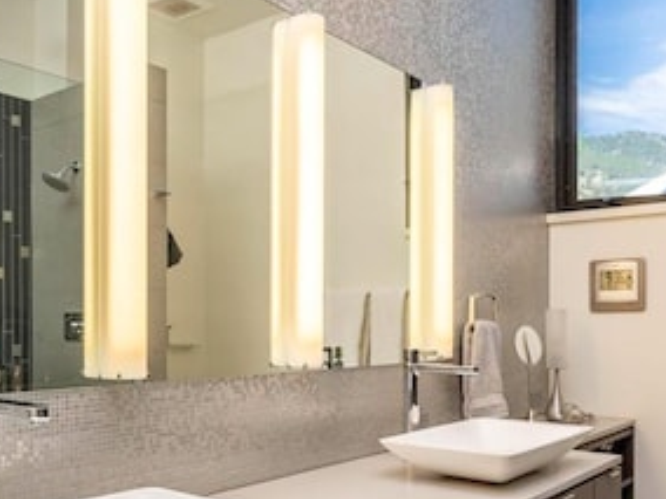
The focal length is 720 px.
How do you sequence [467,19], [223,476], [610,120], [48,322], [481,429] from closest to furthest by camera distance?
[48,322] → [223,476] → [481,429] → [467,19] → [610,120]

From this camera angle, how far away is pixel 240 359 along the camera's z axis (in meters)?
1.67

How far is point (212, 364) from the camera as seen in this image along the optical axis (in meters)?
1.59

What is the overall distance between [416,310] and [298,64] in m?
0.84

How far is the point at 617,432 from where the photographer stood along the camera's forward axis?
8.99 feet

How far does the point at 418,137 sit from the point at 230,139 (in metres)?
0.77

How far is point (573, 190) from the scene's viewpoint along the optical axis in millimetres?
3282

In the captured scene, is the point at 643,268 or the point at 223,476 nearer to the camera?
the point at 223,476

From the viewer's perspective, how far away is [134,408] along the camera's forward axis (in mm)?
1412

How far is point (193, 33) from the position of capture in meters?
1.64

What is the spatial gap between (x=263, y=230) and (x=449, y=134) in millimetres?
839

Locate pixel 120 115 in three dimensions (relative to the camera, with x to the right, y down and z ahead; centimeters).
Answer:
(-40, -24, 137)

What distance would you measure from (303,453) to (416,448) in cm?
30

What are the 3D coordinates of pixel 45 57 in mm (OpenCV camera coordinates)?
(-531, -347, 1348)

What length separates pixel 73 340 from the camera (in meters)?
1.31

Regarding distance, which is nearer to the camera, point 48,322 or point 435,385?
point 48,322

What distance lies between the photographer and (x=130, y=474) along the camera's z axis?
1.37m

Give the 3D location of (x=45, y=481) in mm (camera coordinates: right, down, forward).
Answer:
(-526, 423, 1228)

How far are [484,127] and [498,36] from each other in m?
0.40

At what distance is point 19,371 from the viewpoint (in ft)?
4.04

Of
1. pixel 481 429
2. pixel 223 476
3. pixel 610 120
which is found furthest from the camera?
pixel 610 120

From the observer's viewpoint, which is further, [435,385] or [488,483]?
[435,385]

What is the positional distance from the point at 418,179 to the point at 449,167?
12 cm
